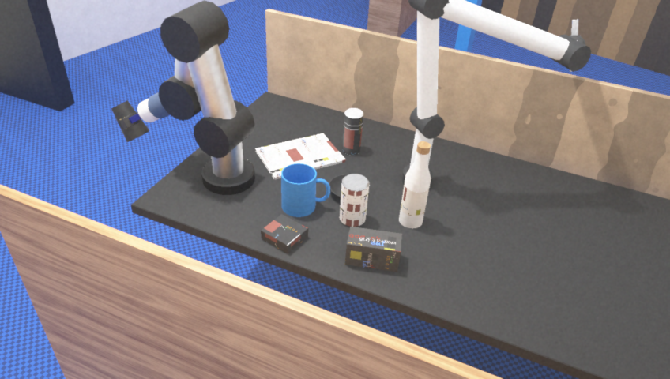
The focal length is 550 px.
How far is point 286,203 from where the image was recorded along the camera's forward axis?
54.48 inches

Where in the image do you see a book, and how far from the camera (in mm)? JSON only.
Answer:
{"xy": [299, 152], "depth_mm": 1607}

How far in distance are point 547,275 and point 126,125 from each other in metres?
1.122

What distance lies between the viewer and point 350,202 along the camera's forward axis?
1.326m

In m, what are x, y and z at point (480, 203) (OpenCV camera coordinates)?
(0.390, 0.037, 1.477)

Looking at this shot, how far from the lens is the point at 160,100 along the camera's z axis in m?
1.379

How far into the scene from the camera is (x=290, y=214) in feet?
4.585

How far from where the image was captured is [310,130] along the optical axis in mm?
1721

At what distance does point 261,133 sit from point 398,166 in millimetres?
434

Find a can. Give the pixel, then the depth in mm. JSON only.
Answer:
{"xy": [352, 131], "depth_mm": 1568}

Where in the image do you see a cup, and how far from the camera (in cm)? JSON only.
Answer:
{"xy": [133, 129], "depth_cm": 152.5}

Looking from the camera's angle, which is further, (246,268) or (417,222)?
(246,268)

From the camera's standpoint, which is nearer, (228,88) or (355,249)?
(355,249)

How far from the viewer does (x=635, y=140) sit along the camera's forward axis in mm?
1514

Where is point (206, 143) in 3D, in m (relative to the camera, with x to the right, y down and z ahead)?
(-0.320, -0.115, 1.376)

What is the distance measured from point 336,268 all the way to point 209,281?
0.443m

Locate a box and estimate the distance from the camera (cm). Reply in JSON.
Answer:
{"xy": [373, 249], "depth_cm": 123.0}

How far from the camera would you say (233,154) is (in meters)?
1.412

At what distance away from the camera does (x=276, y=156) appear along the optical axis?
5.201ft

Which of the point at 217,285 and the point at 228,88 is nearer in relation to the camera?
the point at 217,285

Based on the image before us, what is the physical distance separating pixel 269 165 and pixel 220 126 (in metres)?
0.256
